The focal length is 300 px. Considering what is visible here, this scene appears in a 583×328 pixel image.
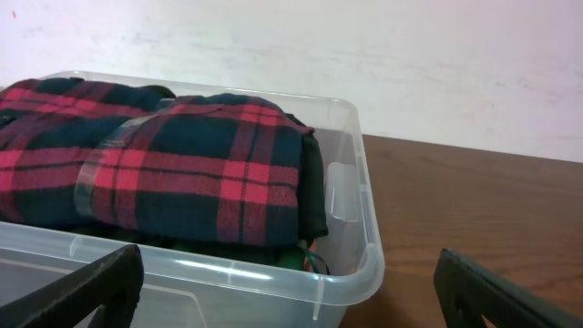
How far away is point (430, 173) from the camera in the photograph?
0.496 m

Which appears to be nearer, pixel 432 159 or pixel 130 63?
pixel 432 159

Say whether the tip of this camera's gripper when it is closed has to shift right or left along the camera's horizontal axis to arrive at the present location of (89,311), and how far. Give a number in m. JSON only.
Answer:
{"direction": "left", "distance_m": 0.047}

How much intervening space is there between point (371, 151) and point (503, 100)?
10.32 inches

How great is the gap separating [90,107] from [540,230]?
1.756 ft

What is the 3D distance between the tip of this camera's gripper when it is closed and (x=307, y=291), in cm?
4.4

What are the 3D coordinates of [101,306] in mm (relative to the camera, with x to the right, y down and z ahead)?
(-49, 37, 76)

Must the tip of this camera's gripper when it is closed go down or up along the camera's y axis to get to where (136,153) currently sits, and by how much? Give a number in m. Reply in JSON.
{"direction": "up", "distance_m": 0.041}

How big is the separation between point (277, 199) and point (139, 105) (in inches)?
6.53

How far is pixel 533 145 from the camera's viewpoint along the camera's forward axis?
57.3cm

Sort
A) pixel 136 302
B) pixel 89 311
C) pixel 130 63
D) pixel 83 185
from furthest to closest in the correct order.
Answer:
pixel 130 63
pixel 83 185
pixel 136 302
pixel 89 311

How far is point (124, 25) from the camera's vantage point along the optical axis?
59.0cm

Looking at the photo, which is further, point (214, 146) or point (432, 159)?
point (432, 159)

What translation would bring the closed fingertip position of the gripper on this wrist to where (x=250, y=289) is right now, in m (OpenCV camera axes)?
(-0.017, 0.022, 0.039)

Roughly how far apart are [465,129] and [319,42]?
0.335 meters

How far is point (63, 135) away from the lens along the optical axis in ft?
0.653

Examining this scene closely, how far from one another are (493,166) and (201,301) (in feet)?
1.834

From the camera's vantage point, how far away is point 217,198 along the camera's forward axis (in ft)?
0.572

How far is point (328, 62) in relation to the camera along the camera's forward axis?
55.9cm

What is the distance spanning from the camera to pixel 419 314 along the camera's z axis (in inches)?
10.70

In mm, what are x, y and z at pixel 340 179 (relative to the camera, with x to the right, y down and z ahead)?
(47, 16, 273)

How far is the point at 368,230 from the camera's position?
0.165m

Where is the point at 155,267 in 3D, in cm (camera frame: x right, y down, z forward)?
(-6.4, 5.0, 14.1)

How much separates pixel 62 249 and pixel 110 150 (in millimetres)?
67

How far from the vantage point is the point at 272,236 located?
0.571 ft

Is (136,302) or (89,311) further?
(136,302)

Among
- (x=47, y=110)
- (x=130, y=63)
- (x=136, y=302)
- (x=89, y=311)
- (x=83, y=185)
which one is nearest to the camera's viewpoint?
(x=89, y=311)
